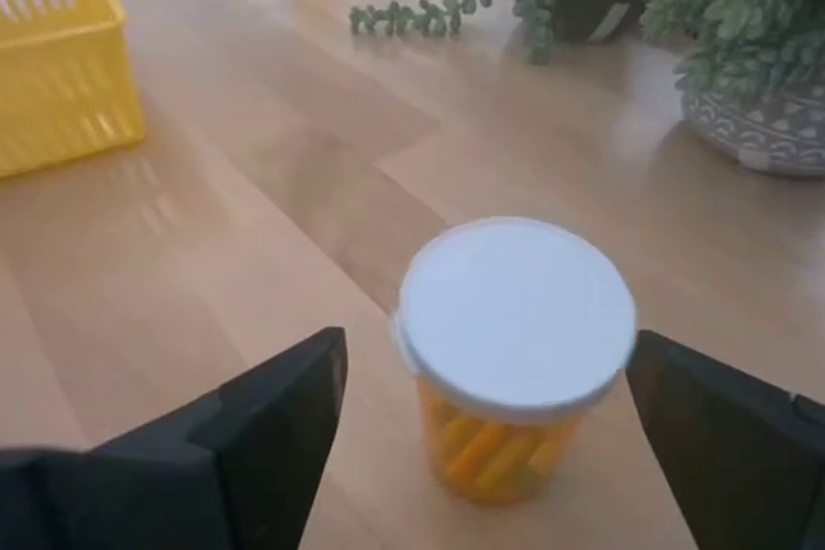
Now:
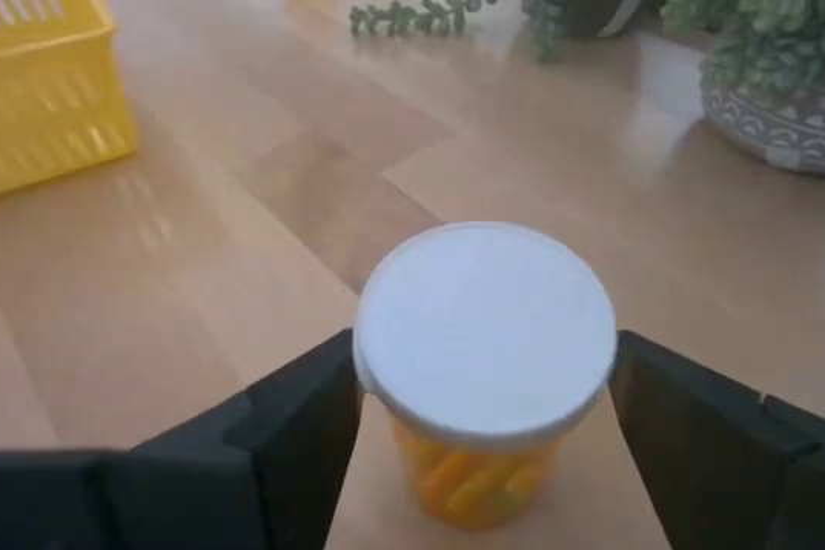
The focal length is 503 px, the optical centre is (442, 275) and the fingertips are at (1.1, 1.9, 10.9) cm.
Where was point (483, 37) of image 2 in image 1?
[477, 39]
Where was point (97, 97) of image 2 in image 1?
[106, 86]
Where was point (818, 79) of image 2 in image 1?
[780, 84]
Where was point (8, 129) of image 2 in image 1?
[20, 115]
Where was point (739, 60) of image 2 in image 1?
[710, 65]
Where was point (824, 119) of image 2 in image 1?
[789, 123]
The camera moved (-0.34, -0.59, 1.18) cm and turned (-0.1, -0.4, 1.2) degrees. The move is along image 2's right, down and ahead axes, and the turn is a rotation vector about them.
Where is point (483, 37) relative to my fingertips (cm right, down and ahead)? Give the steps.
Match in image 1: (477, 39)
Lens distortion: small
With the camera's turn undone = (477, 39) rotated by (0.1, 0.4, -1.2) degrees = (476, 37)
Disparity in x = 476 - 483 = -7 px, too small to triangulate
Depth by eye ≈ 31.6 cm
Right of the camera ≈ 2.6 cm
Down from the camera ≈ -15.1 cm
Offset = (right, down, depth) - fingertips = (2.6, -15.1, 31.6) - (1.1, 1.9, 10.9) = (1.5, -17.0, 20.7) cm
Between the fingers? no
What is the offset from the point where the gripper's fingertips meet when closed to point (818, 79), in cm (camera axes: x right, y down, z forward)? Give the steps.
Match in image 1: (780, 84)
Lens distortion: small
With the camera's turn undone = (780, 84) rotated by (0.1, 0.4, -1.2) degrees = (781, 75)
Disparity in x = 781 - 818 = -37 px
Pixels from centre = 781 - 442 = 339 px
Depth = (focal length · move right - pixels from centre · move ahead) / disparity = (503 · (-0.34) - 339 · 1.18) / (-37) = (-171.02 - 400.02) / (-37) = -571.04 / (-37) = 15.4 cm
Right of the camera = (x - centre x) · depth / focal length = (818 - 442) · 15.4 / 503 = 11.5 cm
Down from the camera = (y - centre y) · depth / focal length = (79 - 275) · 15.4 / 503 = -6.0 cm
Offset = (right, down, depth) - fingertips = (11.5, -6.0, 15.4) - (1.1, 1.9, 10.9) = (10.4, -7.9, 4.5) cm
Between the fingers? no
